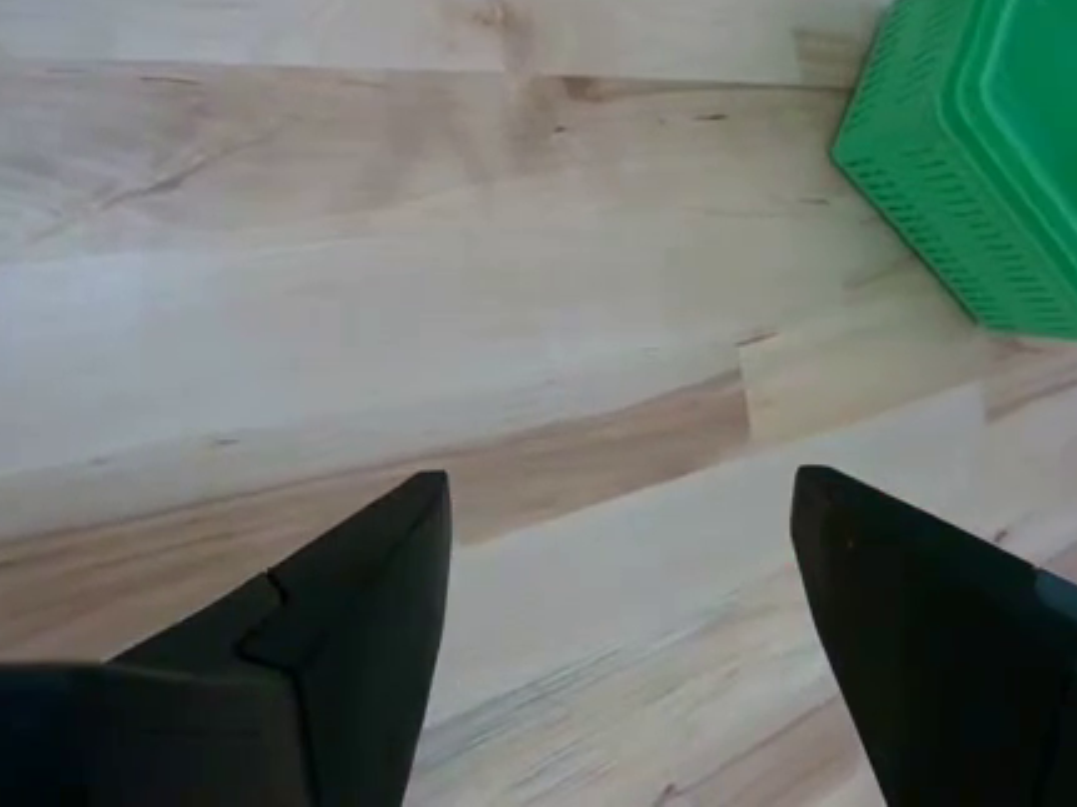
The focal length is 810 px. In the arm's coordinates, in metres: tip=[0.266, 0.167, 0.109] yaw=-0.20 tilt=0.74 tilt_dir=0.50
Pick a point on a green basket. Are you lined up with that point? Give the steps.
Green basket: pixel (1020, 161)
Spot straight below the gripper: (328, 480)
Gap right in the picture ≈ 0.205 m
Gap up in the picture ≈ 0.102 m
Picture right, in the arm's axes = (cos(yaw), sin(yaw)) = (cos(-0.20), sin(-0.20)) = (0.980, -0.199)
Picture up, in the arm's axes = (-sin(yaw), cos(yaw)) = (0.199, 0.980)
Move = gap right × picture right + gap up × picture up = 0.205 × (0.980, -0.199) + 0.102 × (0.199, 0.980) = (0.221, 0.059) m
New position = tip + move = (0.266, 0.167) + (0.221, 0.059) = (0.487, 0.226) m
Length of the move = √(0.221² + 0.059²) = 0.229 m
Lined up (within 0.02 m)? 0.229 ≥ 0.02, so no
